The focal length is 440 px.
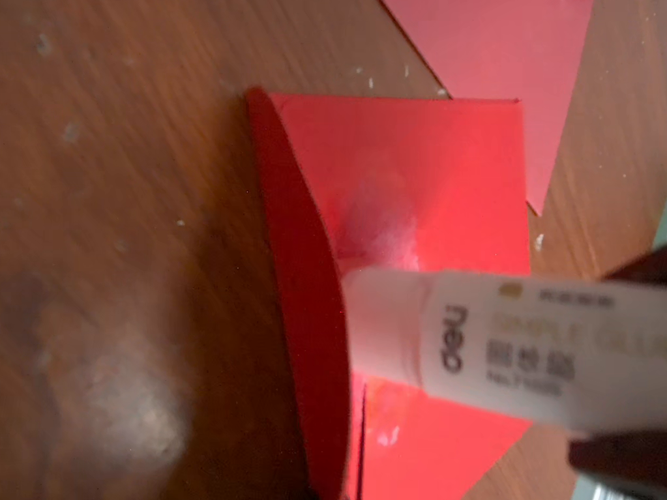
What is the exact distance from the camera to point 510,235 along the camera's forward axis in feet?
0.48

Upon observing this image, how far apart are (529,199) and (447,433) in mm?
82

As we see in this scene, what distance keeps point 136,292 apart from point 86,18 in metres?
0.04

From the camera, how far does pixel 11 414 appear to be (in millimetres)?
62

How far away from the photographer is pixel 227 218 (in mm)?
83

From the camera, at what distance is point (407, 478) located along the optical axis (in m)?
0.12

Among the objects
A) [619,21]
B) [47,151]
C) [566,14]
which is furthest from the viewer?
[619,21]

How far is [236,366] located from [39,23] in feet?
0.20

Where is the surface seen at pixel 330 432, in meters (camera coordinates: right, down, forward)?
(-0.001, 0.033, 0.084)

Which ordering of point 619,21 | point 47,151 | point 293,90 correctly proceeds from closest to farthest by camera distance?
1. point 47,151
2. point 293,90
3. point 619,21

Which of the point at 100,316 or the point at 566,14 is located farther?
the point at 566,14

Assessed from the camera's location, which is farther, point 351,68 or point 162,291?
point 351,68

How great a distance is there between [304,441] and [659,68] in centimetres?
32.8

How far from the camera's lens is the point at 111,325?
0.07 metres

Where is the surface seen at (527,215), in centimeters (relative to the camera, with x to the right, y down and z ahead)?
(7.2, -1.2, 16.4)

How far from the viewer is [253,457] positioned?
3.43 inches

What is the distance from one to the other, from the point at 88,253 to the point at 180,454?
3.7 centimetres

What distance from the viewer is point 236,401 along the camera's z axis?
0.278 feet

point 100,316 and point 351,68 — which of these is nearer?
point 100,316

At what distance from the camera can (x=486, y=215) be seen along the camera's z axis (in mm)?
136

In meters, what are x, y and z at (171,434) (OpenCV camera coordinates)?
(-0.029, 0.031, 0.076)

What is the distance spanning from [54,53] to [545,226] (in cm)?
16.6

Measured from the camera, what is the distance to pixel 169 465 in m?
0.08
